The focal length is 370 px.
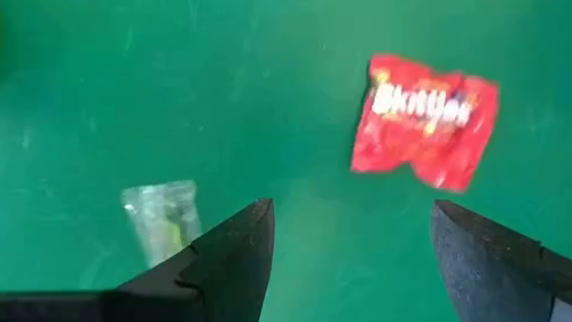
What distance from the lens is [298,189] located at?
0.22 m

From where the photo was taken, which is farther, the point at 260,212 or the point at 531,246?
the point at 260,212

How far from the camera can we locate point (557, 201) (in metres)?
0.23

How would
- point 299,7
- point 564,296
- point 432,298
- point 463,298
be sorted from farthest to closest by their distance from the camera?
1. point 432,298
2. point 299,7
3. point 463,298
4. point 564,296

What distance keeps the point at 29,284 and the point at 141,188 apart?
3.43 inches

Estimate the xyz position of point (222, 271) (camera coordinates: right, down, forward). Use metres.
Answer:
(-0.011, 0.019, 0.067)

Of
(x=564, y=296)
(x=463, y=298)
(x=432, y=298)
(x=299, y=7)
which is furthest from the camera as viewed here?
(x=432, y=298)

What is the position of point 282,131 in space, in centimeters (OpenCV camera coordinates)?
(-0.2, -1.7, 21.8)

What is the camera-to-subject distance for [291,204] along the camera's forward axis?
0.22m

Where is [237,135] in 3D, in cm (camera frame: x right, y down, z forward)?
(-2.7, -1.5, 21.8)

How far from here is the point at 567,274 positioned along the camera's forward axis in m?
0.06

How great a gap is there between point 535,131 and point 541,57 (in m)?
0.04

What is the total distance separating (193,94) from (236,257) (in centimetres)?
15.8

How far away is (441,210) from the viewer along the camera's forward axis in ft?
0.32

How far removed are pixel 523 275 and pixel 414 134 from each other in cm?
15.5

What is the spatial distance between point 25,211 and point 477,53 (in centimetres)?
27.8

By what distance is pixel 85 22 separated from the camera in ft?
0.69

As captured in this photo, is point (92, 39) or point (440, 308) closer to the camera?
point (92, 39)

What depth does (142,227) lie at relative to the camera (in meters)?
0.22

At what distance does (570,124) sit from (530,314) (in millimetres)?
214

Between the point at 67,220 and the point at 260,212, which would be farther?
the point at 67,220

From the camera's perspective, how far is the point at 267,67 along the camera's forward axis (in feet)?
0.70

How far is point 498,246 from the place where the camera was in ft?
0.24
